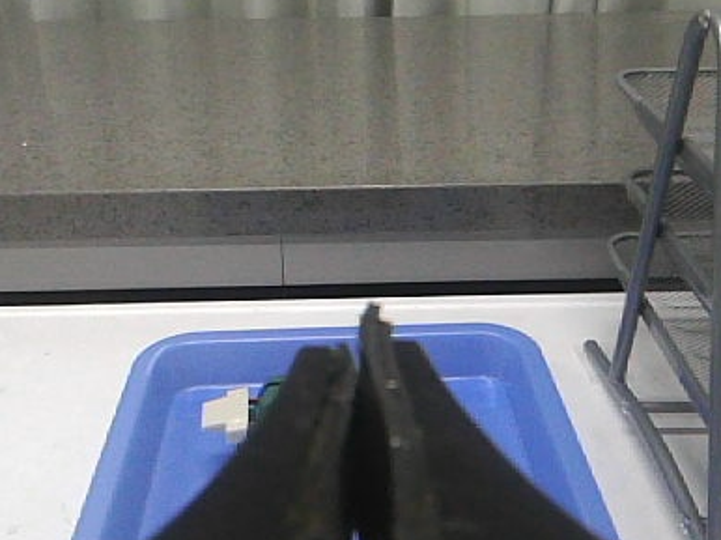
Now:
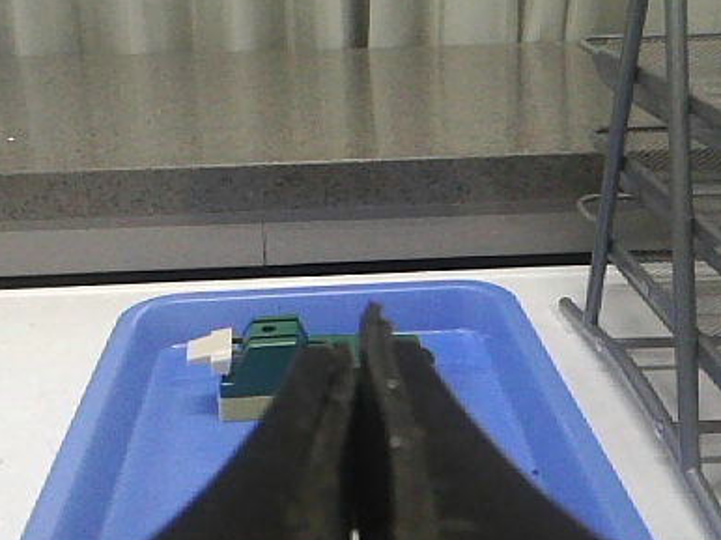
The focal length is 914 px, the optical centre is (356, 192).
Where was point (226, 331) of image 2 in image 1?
[242, 392]
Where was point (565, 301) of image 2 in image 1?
[590, 345]
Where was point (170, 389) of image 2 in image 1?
[185, 447]
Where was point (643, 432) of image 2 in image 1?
[666, 514]
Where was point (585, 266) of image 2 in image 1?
[611, 298]
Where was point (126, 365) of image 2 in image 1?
[139, 422]
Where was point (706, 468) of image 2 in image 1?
out of view
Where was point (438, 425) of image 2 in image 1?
on the gripper
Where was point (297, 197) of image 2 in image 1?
[317, 220]
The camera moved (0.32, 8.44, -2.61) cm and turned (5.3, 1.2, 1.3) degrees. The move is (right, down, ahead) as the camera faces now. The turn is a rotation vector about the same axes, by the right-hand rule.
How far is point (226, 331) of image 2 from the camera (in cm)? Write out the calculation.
Same point in image 1: (242, 392)
Lens distortion: small
Corrected for the turn = (242, 392) rotated by (-5.3, -1.2, -1.3) degrees = (225, 486)
Shift in y = 486 - 331 = 155 px
Pixels from centre = 486 - 192 = 294 px
Depth = (focal length * move down - pixels from centre * move ahead) / shift = (914 * 8.44 - 294 * (-2.61)) / 155 = (7714.16 - (-767.34)) / 155 = 8481.5 / 155 = 54.7 cm
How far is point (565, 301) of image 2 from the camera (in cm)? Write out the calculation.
Same point in image 1: (590, 345)
Lens distortion: small
Corrected for the turn = (590, 345) rotated by (-5.3, -1.2, -1.3) degrees = (579, 427)
Shift in y = 427 - 301 = 126 px
Pixels from centre = 427 - 192 = 235 px
Depth = (focal length * move down - pixels from centre * move ahead) / shift = (914 * 8.44 - 235 * (-2.61)) / 126 = (7714.16 - (-613.35)) / 126 = 8327.51 / 126 = 66.1 cm
